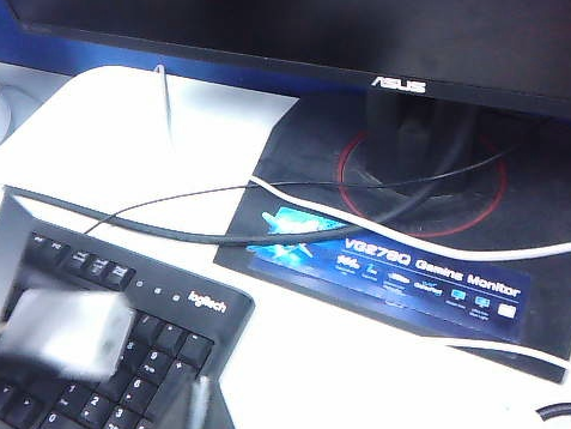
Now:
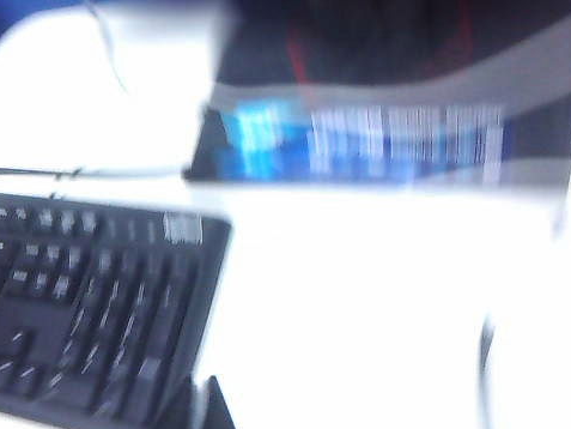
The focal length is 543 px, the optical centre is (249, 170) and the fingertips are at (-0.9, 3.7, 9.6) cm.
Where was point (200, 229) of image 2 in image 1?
[223, 299]
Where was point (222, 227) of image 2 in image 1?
[244, 301]
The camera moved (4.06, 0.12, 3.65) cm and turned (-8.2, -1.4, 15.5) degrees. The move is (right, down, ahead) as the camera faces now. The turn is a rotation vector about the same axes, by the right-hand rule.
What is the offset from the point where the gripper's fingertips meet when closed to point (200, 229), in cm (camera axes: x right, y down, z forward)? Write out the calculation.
Same point in image 1: (223, 299)
Lens distortion: small
Without the rotation = (223, 299) rotated by (8.2, 1.4, -15.5) degrees = (261, 220)
Disparity in x = 261 - 200 = 61 px
Pixels from centre = 261 - 249 = 12 px
Depth = (focal length · move right - pixels from centre · move ahead) / disparity = (543 · 4.06 - 12 · 3.65) / 61 = (2204.58 - 43.8) / 61 = 2160.78 / 61 = 35.4 cm
Right of the camera = (x - centre x) · depth / focal length = (200 - 249) · 35.4 / 543 = -3.2 cm
Down from the camera = (y - centre y) · depth / focal length = (229 - 170) · 35.4 / 543 = 3.8 cm
From the fingertips = (right, down, depth) - fingertips = (-3.2, 3.8, 35.4) - (-0.9, 3.7, 9.6) = (-2.3, 0.1, 25.8) cm
Between the fingers? no
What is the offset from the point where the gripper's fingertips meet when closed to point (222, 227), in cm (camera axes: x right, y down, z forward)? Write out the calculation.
Same point in image 1: (244, 301)
Lens distortion: small
Without the rotation = (244, 301) rotated by (8.2, 1.4, -15.5) degrees = (281, 217)
Disparity in x = 281 - 222 = 59 px
Pixels from centre = 281 - 249 = 32 px
Depth = (focal length · move right - pixels from centre · move ahead) / disparity = (543 · 4.06 - 32 · 3.65) / 59 = (2204.58 - 116.8) / 59 = 2087.78 / 59 = 35.4 cm
Right of the camera = (x - centre x) · depth / focal length = (222 - 249) · 35.4 / 543 = -1.8 cm
Down from the camera = (y - centre y) · depth / focal length = (227 - 170) · 35.4 / 543 = 3.7 cm
From the fingertips = (right, down, depth) - fingertips = (-1.8, 3.7, 35.4) - (-0.9, 3.7, 9.6) = (-0.9, 0.0, 25.8) cm
Between the fingers? no
